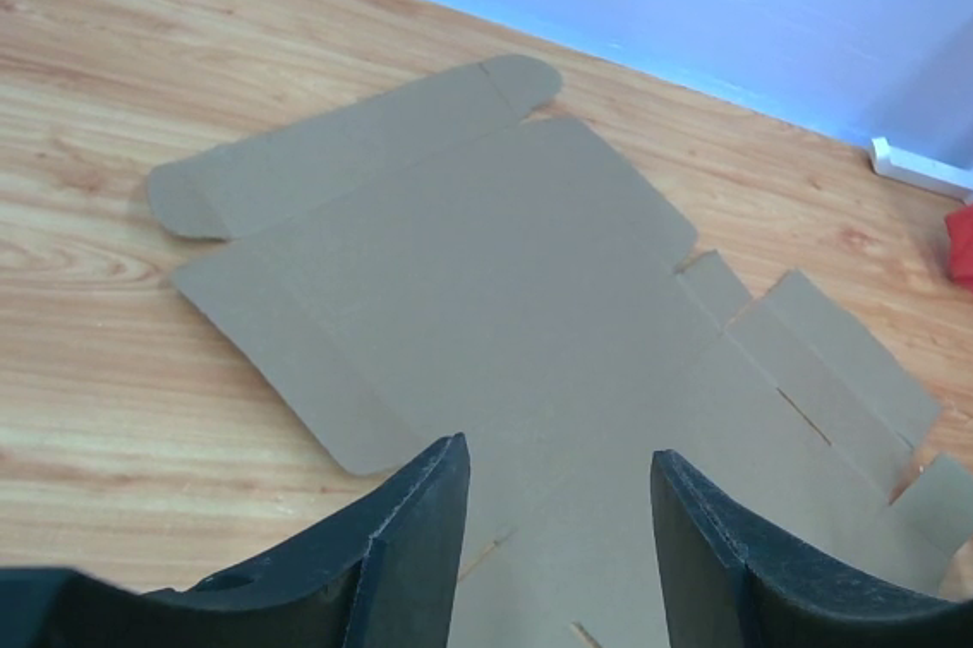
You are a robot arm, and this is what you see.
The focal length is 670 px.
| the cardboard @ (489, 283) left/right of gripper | left |
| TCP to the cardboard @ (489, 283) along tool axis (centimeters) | 26 |
